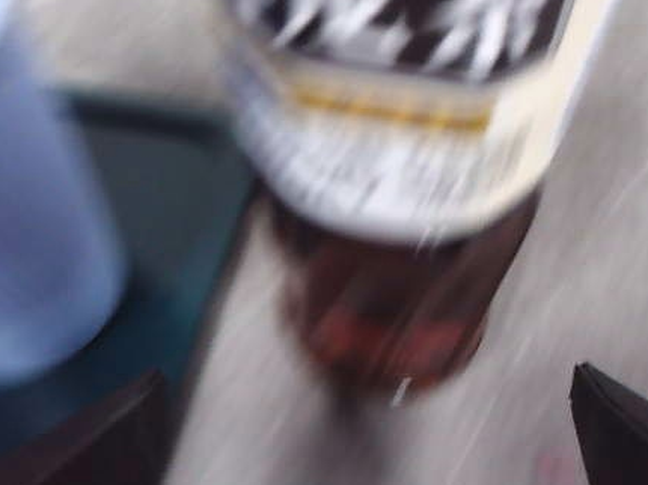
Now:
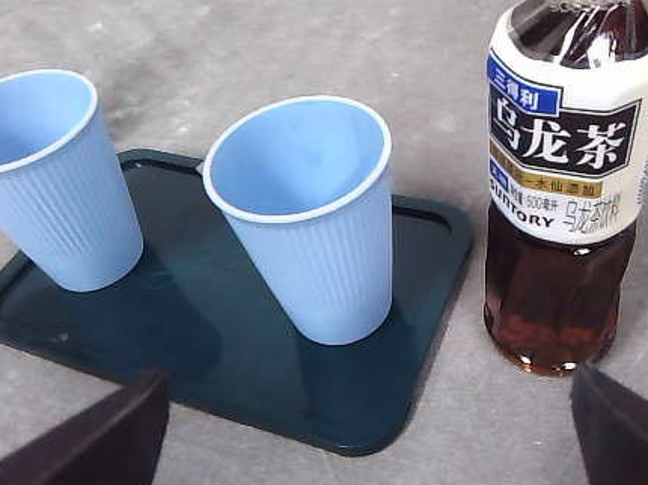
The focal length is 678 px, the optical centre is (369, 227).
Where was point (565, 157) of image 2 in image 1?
[403, 32]
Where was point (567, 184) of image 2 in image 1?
[407, 110]
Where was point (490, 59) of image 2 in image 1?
out of view
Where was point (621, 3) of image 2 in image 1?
out of view
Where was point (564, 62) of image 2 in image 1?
out of view
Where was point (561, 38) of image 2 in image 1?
out of view
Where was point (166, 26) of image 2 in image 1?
out of view
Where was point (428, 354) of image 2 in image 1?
[187, 378]
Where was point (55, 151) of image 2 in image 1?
out of view
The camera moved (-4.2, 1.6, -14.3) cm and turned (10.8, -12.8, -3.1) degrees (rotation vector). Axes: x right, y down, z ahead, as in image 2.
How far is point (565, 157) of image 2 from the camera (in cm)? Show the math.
Same point in image 1: (403, 32)
Lens distortion: small
With the camera's turn undone = (403, 32) rotated by (-10.8, 12.8, 3.1) degrees = (563, 167)
Shift in y = 167 - 157 = 10 px
Pixels from centre = 167 - 227 = -60 px
Depth = (focal length * move down - pixels from centre * move ahead) / shift = (678 * 1.6 - (-60) * (-14.3)) / 10 = (1084.8 - 858) / 10 = 226.8 / 10 = 22.7 cm
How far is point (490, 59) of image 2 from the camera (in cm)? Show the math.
Same point in image 1: out of view, so can't triangulate
Depth ~ 22.7 cm
